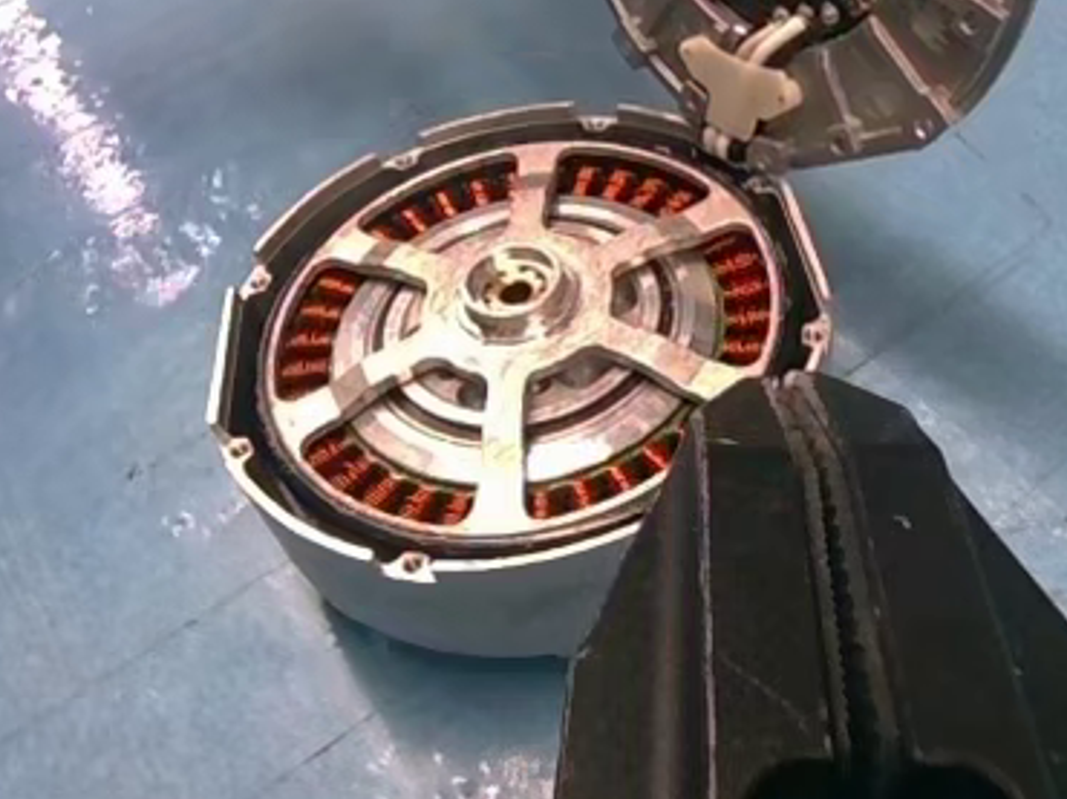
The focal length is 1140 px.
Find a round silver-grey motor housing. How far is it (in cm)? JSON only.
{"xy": [477, 338], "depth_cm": 17.7}
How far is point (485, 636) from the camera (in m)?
0.16
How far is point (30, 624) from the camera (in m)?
0.18
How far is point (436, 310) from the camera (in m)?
0.18
